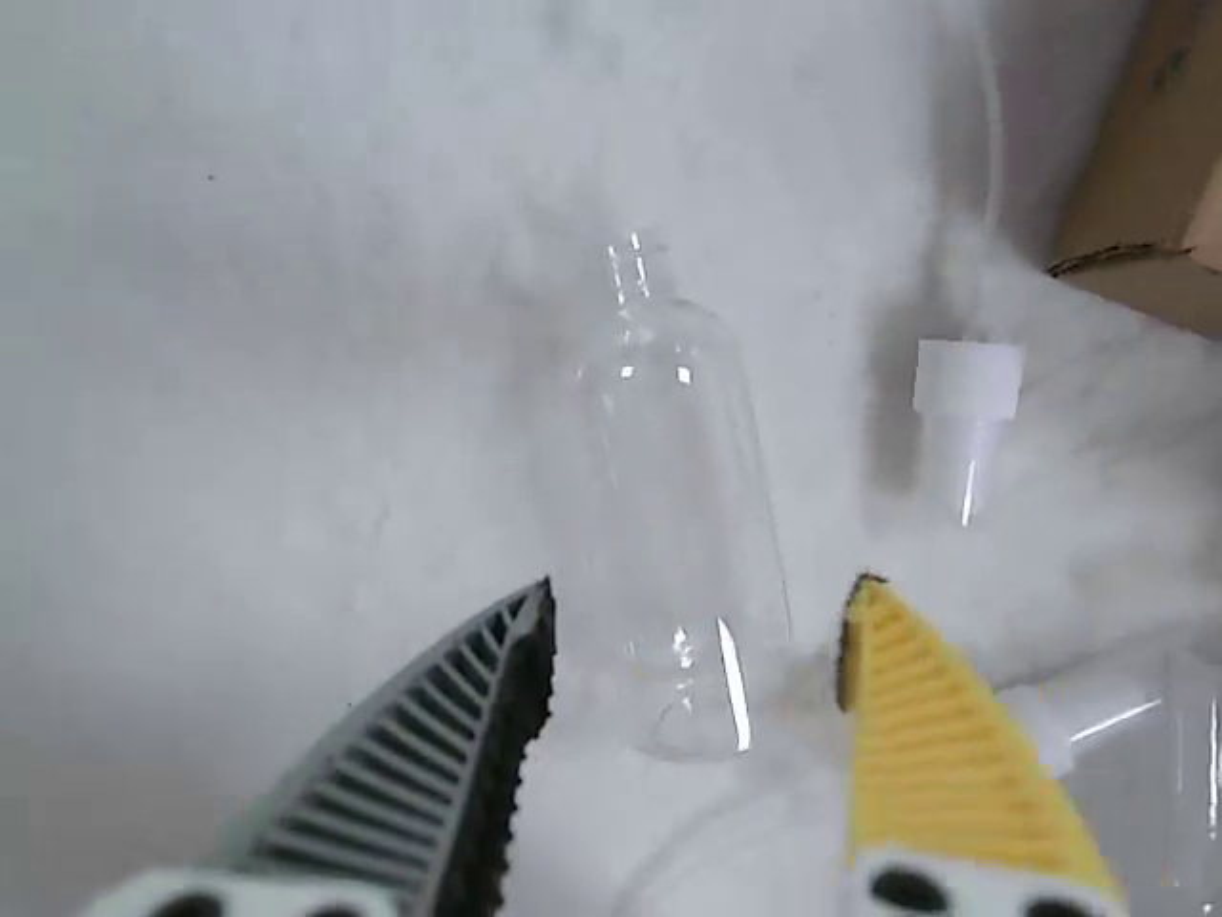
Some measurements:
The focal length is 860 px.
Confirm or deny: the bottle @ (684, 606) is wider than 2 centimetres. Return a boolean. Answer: True
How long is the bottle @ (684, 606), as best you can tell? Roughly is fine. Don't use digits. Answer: Twelve centimetres
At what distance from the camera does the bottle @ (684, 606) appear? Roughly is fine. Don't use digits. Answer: Twenty-two centimetres
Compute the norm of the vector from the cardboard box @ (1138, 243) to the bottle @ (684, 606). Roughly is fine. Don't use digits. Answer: Twelve centimetres
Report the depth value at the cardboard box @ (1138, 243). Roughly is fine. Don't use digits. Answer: Sixteen centimetres
